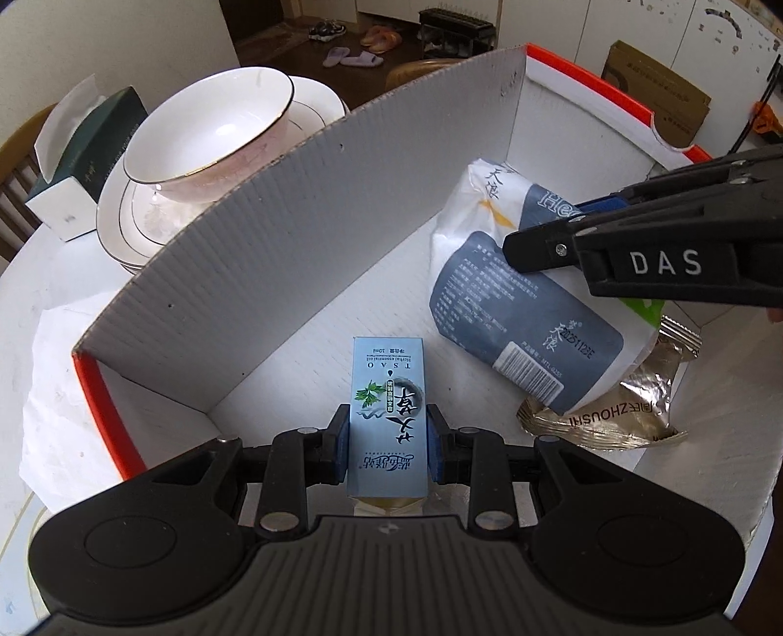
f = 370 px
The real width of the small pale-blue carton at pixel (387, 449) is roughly 2.8 centimetres.
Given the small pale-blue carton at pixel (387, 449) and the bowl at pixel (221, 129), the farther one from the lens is the bowl.
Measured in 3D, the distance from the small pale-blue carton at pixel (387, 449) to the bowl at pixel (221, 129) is 22.4 centimetres.
